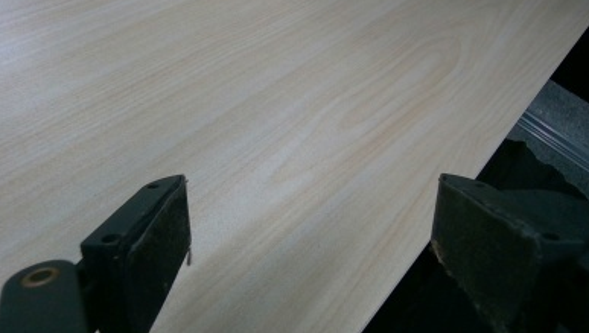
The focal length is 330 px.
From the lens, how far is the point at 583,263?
0.202 ft

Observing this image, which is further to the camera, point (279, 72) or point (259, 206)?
point (279, 72)

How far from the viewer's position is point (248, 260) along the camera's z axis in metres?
0.13

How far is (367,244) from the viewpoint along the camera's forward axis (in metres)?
0.14

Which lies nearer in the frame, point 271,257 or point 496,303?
point 496,303

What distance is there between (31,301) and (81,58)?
0.15 m

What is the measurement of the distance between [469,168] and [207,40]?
0.16 m

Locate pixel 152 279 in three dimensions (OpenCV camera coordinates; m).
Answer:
(-0.032, 0.025, 0.072)

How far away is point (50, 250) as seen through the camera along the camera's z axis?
0.375 feet

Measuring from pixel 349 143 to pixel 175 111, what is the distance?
0.09 meters

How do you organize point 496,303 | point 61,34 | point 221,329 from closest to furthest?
point 496,303 < point 221,329 < point 61,34

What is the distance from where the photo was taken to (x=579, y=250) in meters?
0.06

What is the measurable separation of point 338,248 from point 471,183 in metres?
0.06

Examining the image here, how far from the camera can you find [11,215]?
0.12 meters

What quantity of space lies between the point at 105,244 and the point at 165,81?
12.4 centimetres

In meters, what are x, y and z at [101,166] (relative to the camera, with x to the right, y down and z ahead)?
(-0.080, 0.000, 0.135)

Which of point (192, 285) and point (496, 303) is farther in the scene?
point (192, 285)

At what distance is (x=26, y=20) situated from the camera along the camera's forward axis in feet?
0.55

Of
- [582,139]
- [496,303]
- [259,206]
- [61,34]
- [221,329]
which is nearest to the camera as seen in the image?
[496,303]

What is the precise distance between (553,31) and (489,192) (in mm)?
282

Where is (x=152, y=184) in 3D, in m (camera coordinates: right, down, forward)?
(-0.037, 0.005, 0.086)

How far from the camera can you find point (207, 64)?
0.583 ft

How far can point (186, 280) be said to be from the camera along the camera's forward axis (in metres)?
0.12
